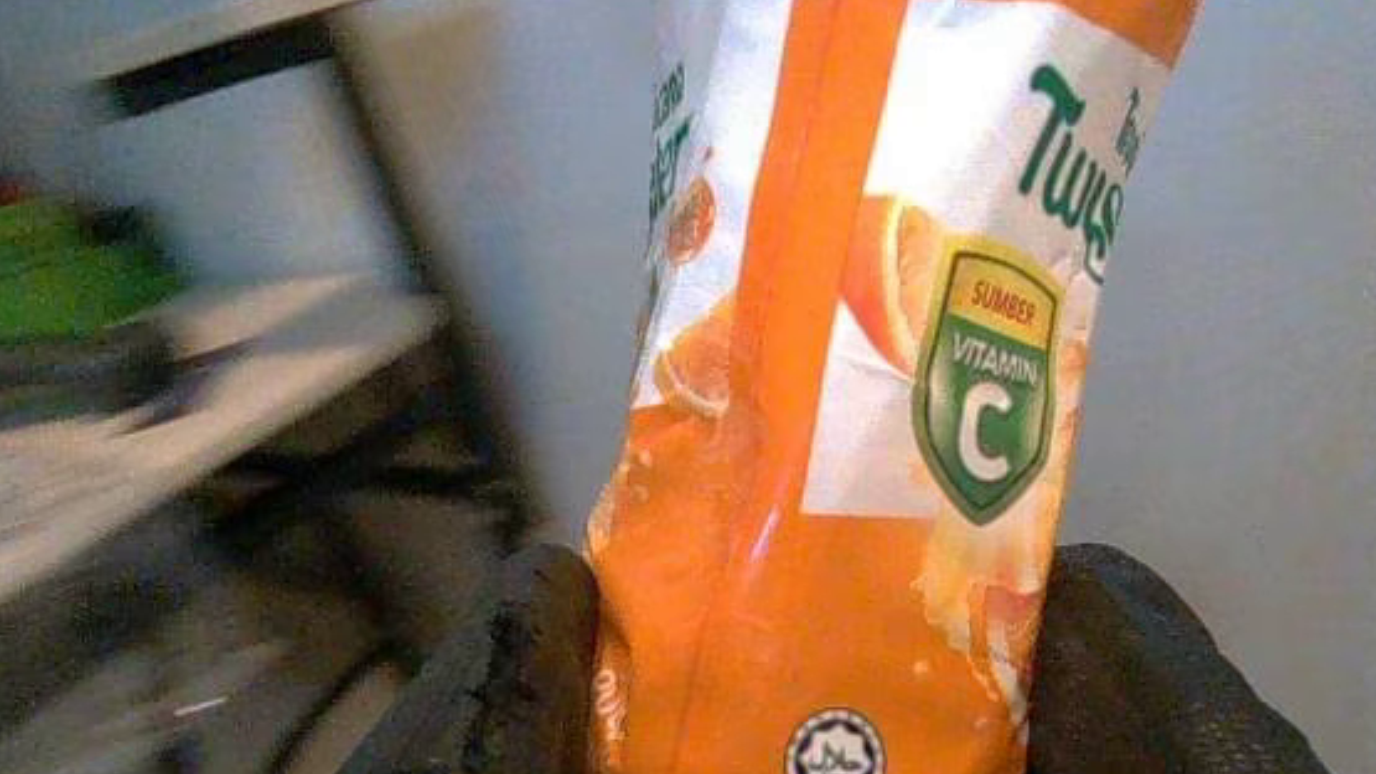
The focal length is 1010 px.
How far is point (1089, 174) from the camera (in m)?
0.08
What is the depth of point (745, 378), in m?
0.08
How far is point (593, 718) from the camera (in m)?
0.08
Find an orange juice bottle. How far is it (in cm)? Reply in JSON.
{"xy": [903, 115], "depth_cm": 7.4}
